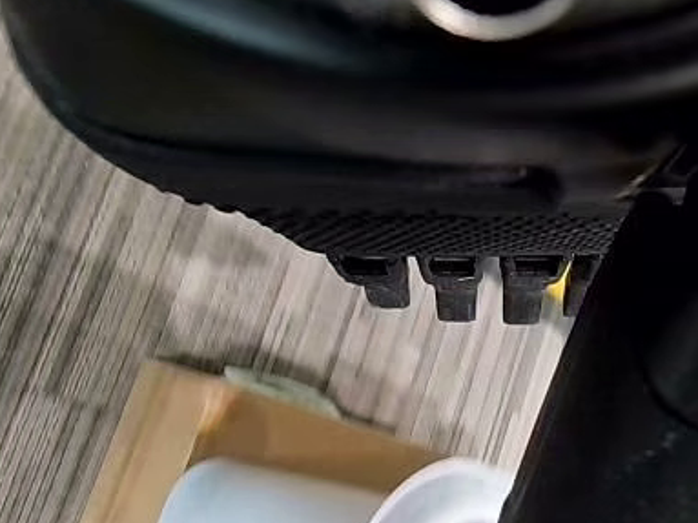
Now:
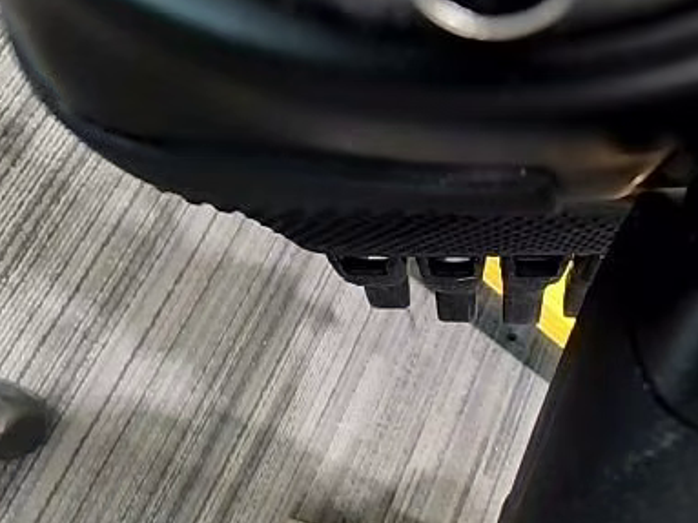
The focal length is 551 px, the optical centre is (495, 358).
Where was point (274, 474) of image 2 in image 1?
[120, 310]
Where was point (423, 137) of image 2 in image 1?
on the gripper
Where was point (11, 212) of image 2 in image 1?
out of view
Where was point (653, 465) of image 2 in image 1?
on the gripper
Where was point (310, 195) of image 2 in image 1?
on the gripper
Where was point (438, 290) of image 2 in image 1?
on the gripper
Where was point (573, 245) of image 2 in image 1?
on the gripper
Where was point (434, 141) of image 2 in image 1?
on the gripper
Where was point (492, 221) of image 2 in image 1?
on the gripper
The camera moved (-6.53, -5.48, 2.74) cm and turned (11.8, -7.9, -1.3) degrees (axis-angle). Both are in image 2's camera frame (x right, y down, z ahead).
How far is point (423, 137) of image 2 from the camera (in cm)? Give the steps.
In image 1: it moves with the camera, so can't triangulate
Depth by eye ≈ 5.2 cm
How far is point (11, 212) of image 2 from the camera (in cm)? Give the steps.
In image 1: out of view, so can't triangulate
Depth by eye ≈ 45.3 cm
